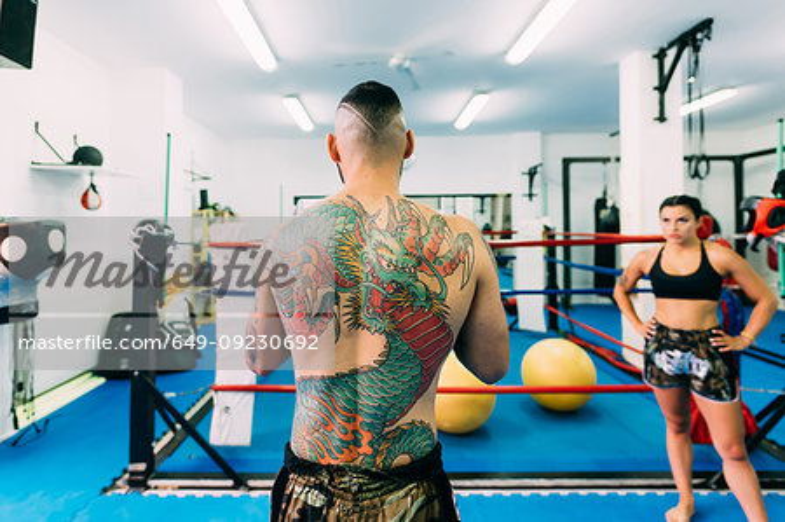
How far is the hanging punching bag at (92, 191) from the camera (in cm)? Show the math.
Endpoints: (89, 173), (100, 207)
Physical size ≈ 32.3 cm
Apparent size = √((100 − 89)² + (207 − 173)²) = 36 px
Focal length ≈ 450 px
Distance = focal length × physical size / apparent size = 450 × 32.3 / 36 = 403.7 cm
